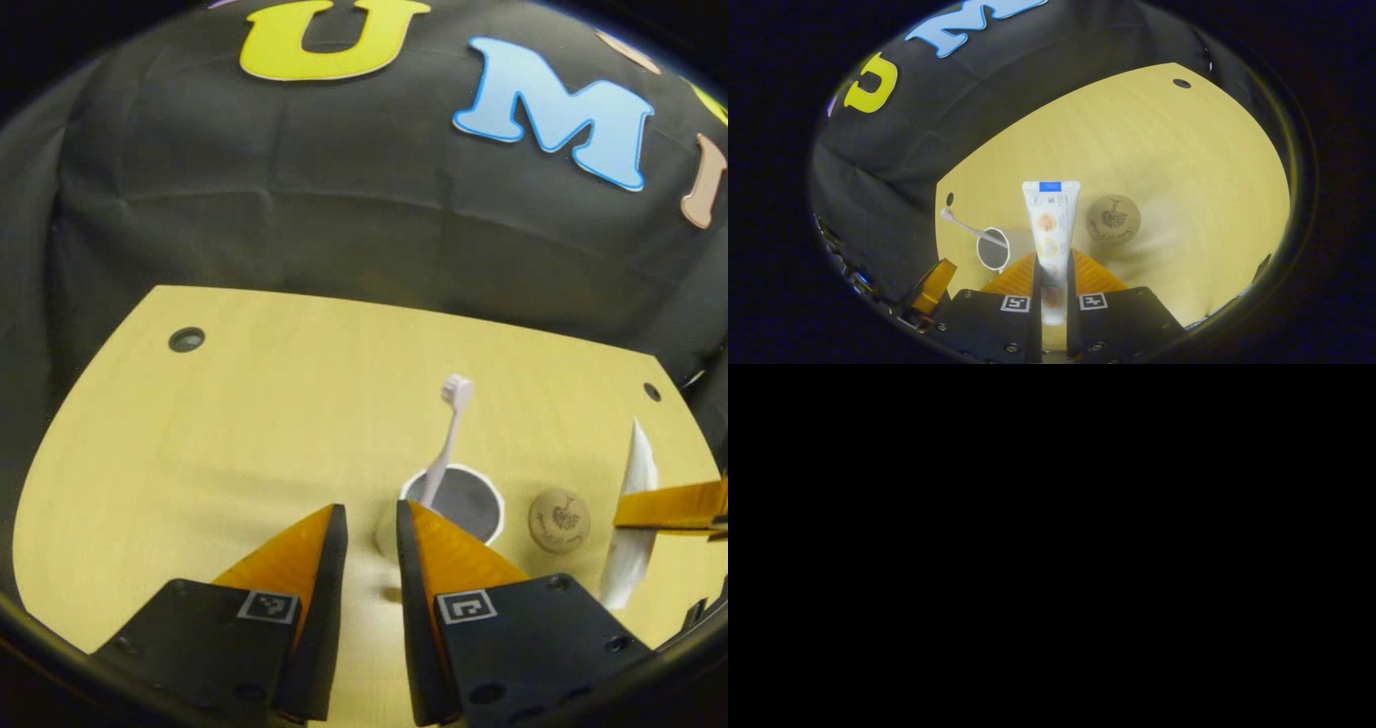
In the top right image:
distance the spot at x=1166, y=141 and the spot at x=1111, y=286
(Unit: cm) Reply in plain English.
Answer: Measured in 3D, the distance from the spot at x=1166, y=141 to the spot at x=1111, y=286 is 28.5cm.
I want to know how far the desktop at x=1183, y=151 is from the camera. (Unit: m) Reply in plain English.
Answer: The estimated depth of the desktop at x=1183, y=151 from the camera is 0.207m.
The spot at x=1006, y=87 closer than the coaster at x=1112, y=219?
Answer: no
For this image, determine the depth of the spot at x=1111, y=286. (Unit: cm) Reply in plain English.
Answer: The spot at x=1111, y=286 lies at roughly 8.3cm from the camera.
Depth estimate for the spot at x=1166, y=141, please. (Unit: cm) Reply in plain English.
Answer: In this image, the depth of the spot at x=1166, y=141 is roughly 22.8cm.
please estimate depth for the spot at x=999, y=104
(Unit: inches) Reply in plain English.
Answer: The distance from the camera to the spot at x=999, y=104 is 17.3in.
